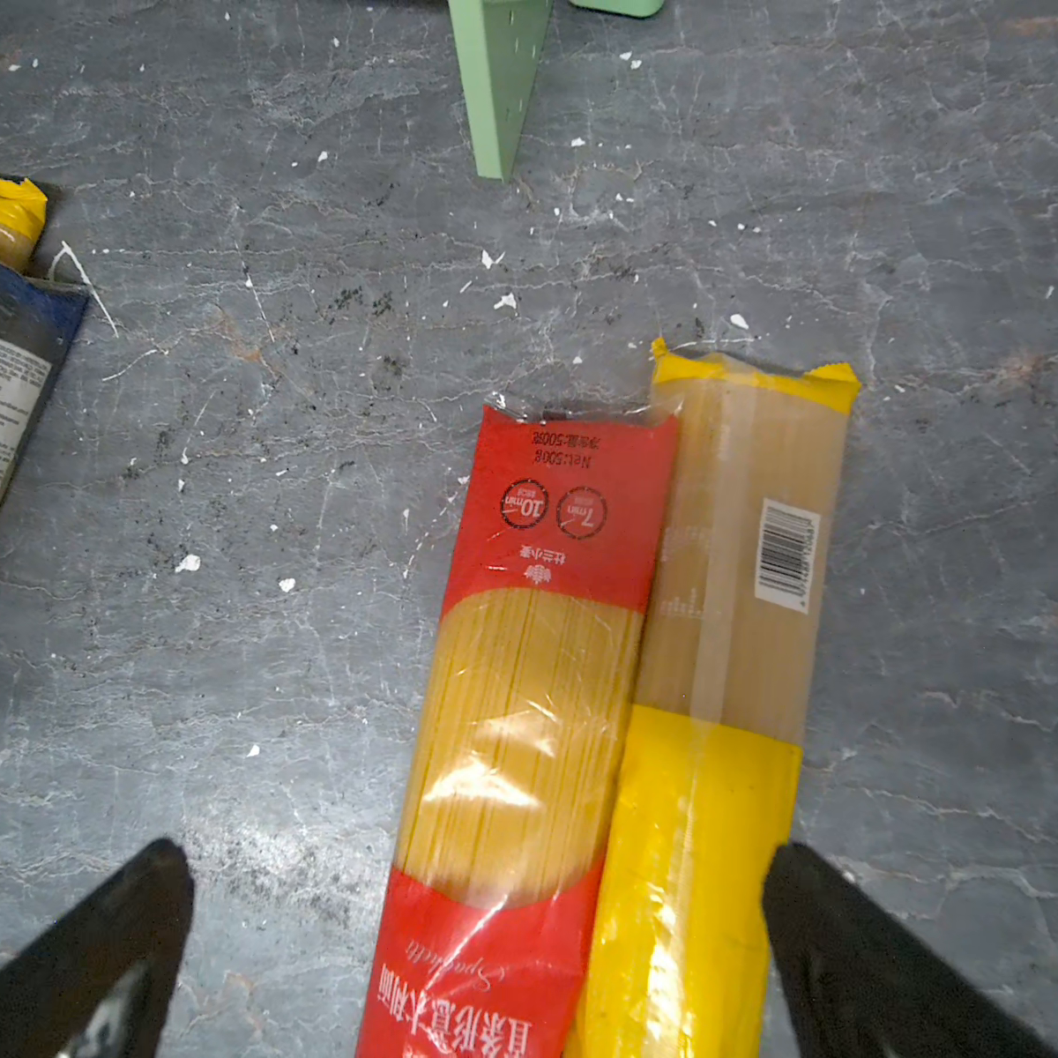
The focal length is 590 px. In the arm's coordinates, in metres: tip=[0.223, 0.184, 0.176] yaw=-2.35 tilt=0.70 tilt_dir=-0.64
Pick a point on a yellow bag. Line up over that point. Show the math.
Yellow bag: pixel (714, 733)
Spot straight below the gripper: (529, 757)
Gap right in the image ≈ 0.067 m
Gap up in the image ≈ 0.009 m
Image right, in the arm's axes = (cos(yaw), sin(yaw)) = (cos(-2.35), sin(-2.35)) = (-0.703, -0.711)
Image up, in the arm's axes = (-sin(yaw), cos(yaw)) = (0.711, -0.703)
Move = gap right × image right + gap up × image up = 0.067 × (-0.703, -0.711) + 0.009 × (0.711, -0.703) = (-0.041, -0.054) m
Goal = tip + move = (0.223, 0.184) + (-0.041, -0.054) = (0.182, 0.130) m
Length of the move = √((-0.041)² + (-0.054)²) = 0.068 m
Lined up already (within 0.02 m)? 0.068 ≥ 0.02, so no
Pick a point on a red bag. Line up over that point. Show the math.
Red bag: pixel (532, 697)
Spot straight below the gripper: (529, 757)
Gap right in the image ≈ 0.002 m
Gap up in the image ≈ 0.020 m
Image right, in the arm's axes = (cos(yaw), sin(yaw)) = (cos(-2.35), sin(-2.35)) = (-0.703, -0.711)
Image up, in the arm's axes = (-sin(yaw), cos(yaw)) = (0.711, -0.703)
Move = gap right × image right + gap up × image up = 0.002 × (-0.703, -0.711) + 0.020 × (0.711, -0.703) = (0.013, -0.015) m
Goal = tip + move = (0.223, 0.184) + (0.013, -0.015) = (0.236, 0.169) m
Length of the move = √(0.013² + (-0.015)²) = 0.01985 m
Lined up already (within 0.02 m)? 0.01985 < 0.02, so yes
